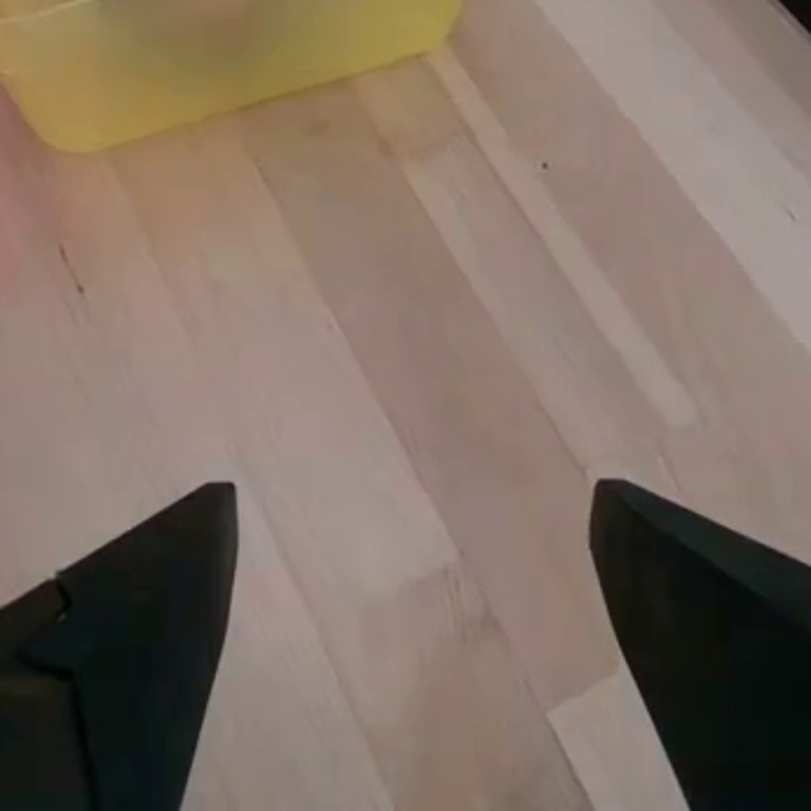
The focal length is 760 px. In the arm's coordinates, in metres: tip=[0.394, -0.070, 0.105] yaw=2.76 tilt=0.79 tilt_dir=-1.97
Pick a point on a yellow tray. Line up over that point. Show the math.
Yellow tray: at (125, 62)
Where the gripper would land: (382, 626)
Error right in the image ≈ -0.084 m
Error up in the image ≈ 0.168 m
Image right, in the arm's axes = (cos(yaw), sin(yaw)) = (cos(2.76), sin(2.76)) = (-0.928, 0.372)
Image up, in the arm's axes = (-sin(yaw), cos(yaw)) = (-0.372, -0.928)
Move = error right * image right + error up * image up = -0.084 * (-0.928, 0.372) + 0.168 * (-0.372, -0.928) = (0.015, -0.187) m
Goal = tip + move = (0.394, -0.070) + (0.015, -0.187) = (0.409, -0.257) m
Distance to move = sqrt(0.015^2 + (-0.187)^2) = 0.188 m
Lined up before the move (within 0.02 m)? 0.188 >= 0.02, so no
